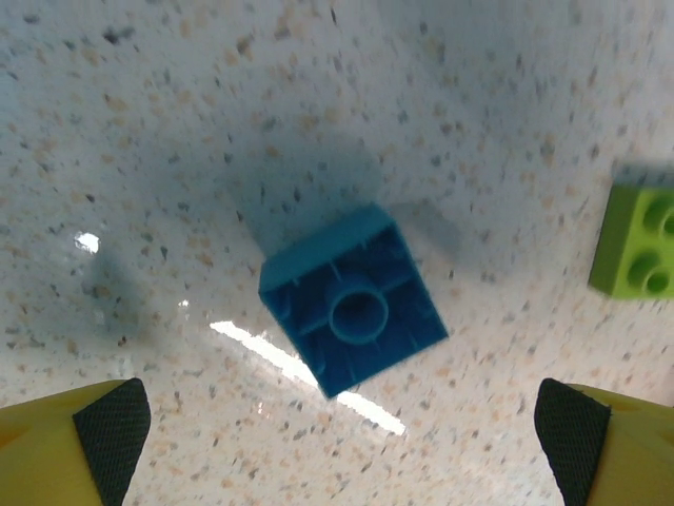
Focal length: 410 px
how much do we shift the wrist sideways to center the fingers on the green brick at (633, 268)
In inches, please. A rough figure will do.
3 inches right

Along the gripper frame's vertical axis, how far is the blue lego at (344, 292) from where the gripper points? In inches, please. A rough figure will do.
1 inch up

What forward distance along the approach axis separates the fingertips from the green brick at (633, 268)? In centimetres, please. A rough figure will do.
Roughly 3 centimetres

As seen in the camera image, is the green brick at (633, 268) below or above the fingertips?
Above

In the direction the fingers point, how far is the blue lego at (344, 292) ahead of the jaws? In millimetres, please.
Roughly 6 millimetres

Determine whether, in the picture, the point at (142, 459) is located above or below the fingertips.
Below

